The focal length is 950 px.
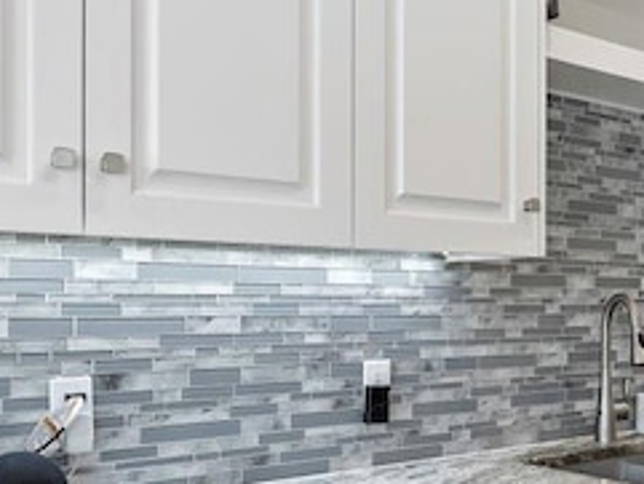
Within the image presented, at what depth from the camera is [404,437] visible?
82.8 inches

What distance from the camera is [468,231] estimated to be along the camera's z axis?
1.82 m

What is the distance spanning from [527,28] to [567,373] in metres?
0.93

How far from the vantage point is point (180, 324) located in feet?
6.00

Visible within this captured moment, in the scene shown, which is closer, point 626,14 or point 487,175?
point 487,175

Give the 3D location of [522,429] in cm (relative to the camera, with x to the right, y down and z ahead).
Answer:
(50, 47, 230)

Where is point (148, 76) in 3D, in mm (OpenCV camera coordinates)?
(-243, -239, 1492)

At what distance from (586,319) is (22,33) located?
1.58 meters

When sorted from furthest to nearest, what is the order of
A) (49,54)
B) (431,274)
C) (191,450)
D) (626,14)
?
(626,14) > (431,274) > (191,450) > (49,54)

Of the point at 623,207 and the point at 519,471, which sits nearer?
the point at 519,471

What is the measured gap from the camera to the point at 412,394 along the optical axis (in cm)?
212

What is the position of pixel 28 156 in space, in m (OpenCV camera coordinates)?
(-0.38, -0.11, 1.40)

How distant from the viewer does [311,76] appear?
5.36ft

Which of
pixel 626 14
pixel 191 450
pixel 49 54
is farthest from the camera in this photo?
pixel 626 14

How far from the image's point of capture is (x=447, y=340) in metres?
2.18

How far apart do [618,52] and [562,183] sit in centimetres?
37

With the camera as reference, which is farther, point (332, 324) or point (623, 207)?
point (623, 207)

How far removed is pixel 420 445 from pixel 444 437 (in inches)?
2.9

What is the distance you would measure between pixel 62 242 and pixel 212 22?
1.54ft

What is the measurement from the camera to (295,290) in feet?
6.45

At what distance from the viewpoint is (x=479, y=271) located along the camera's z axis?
7.34 ft

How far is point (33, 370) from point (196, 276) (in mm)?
324

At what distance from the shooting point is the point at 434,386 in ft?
7.08
